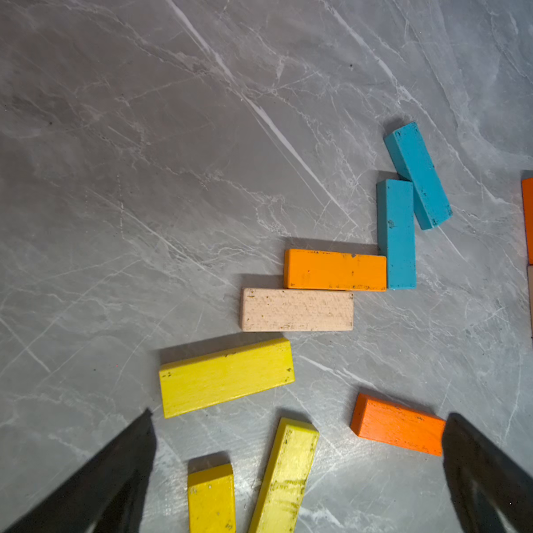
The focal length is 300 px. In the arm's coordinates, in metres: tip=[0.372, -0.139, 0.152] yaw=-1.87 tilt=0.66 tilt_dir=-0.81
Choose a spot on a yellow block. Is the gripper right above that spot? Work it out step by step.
Yellow block: pixel (202, 382)
Going straight down, the gripper lands at: (241, 356)
Offset right in the image ~ -0.025 m
Offset up in the image ~ -0.013 m
Image right, in the arm's axes = (cos(yaw), sin(yaw)) = (cos(-1.87), sin(-1.87)) = (-0.295, -0.956)
Image up, in the arm's axes = (-sin(yaw), cos(yaw)) = (0.956, -0.295)
Move = offset right * image right + offset up * image up = -0.025 * (-0.295, -0.956) + (-0.013) * (0.956, -0.295) = (-0.005, 0.028) m
Goal = tip + move = (0.372, -0.139) + (-0.005, 0.028) = (0.367, -0.111) m
Distance to move = sqrt((-0.005)**2 + 0.028**2) = 0.028 m
Lined up (within 0.02 m)? 0.028 >= 0.02, so no
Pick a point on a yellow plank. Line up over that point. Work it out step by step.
Yellow plank: pixel (208, 485)
Going straight down, the gripper lands at: (241, 356)
Offset right in the image ~ -0.019 m
Offset up in the image ~ -0.076 m
Image right, in the arm's axes = (cos(yaw), sin(yaw)) = (cos(-1.87), sin(-1.87)) = (-0.295, -0.956)
Image up, in the arm's axes = (-sin(yaw), cos(yaw)) = (0.956, -0.295)
Move = offset right * image right + offset up * image up = -0.019 * (-0.295, -0.956) + (-0.076) * (0.956, -0.295) = (-0.067, 0.041) m
Goal = tip + move = (0.372, -0.139) + (-0.067, 0.041) = (0.305, -0.098) m
Distance to move = sqrt((-0.067)**2 + 0.041**2) = 0.079 m
Lined up already (within 0.02 m)? 0.079 >= 0.02, so no
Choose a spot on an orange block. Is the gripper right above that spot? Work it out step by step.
Orange block: pixel (386, 423)
Going straight down, the gripper lands at: (241, 356)
Offset right in the image ~ 0.118 m
Offset up in the image ~ -0.058 m
Image right, in the arm's axes = (cos(yaw), sin(yaw)) = (cos(-1.87), sin(-1.87)) = (-0.295, -0.956)
Image up, in the arm's axes = (-sin(yaw), cos(yaw)) = (0.956, -0.295)
Move = offset right * image right + offset up * image up = 0.118 * (-0.295, -0.956) + (-0.058) * (0.956, -0.295) = (-0.090, -0.096) m
Goal = tip + move = (0.372, -0.139) + (-0.090, -0.096) = (0.282, -0.235) m
Distance to move = sqrt((-0.090)**2 + (-0.096)**2) = 0.132 m
Lined up (within 0.02 m)? 0.132 >= 0.02, so no
